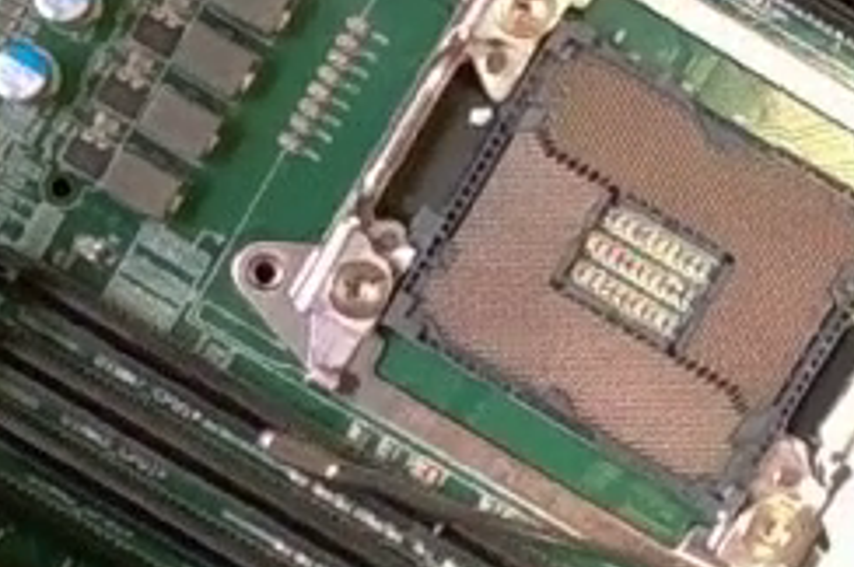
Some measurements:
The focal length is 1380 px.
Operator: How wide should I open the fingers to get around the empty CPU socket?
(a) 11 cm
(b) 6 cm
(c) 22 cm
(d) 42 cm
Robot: (b)
